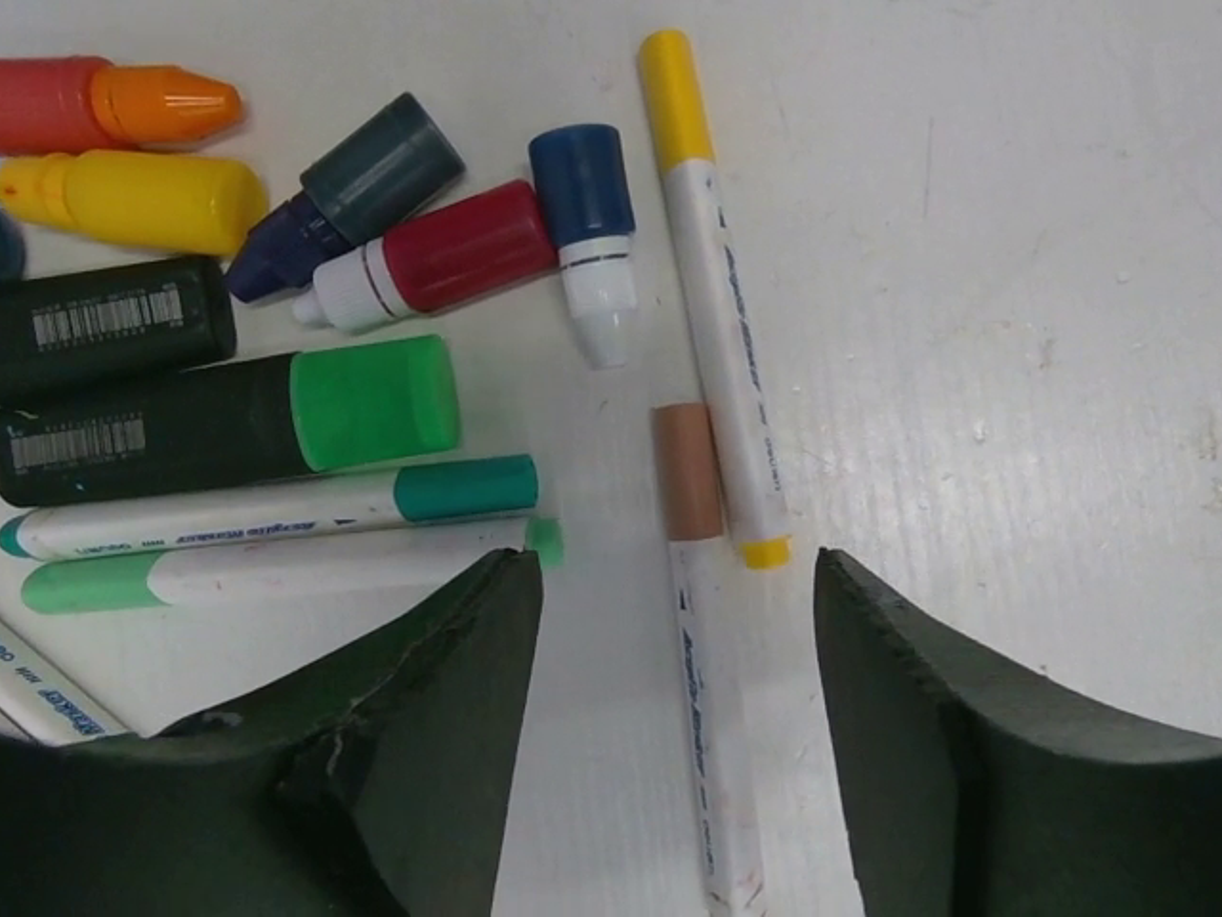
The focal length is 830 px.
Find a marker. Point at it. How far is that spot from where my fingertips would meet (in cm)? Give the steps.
Where the fingertips would meet: pixel (673, 569), depth ≈ 14.9 cm
Marker: pixel (386, 558), depth ≈ 18.4 cm
Forward = object depth − fingertip depth = 18.4 − 14.9 = 3.5 cm
Right of the fingertips ≈ -6.4 cm
Down from the fingertips ≈ 0.2 cm
Distance = √(forward² + right² + down²) = √(3.5² + (-6.4)² + 0.2²) = 7.3 cm
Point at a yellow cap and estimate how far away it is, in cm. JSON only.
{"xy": [678, 123], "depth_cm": 18.4}
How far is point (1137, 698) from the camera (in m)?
0.190
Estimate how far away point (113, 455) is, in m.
0.181
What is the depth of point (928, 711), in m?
0.079
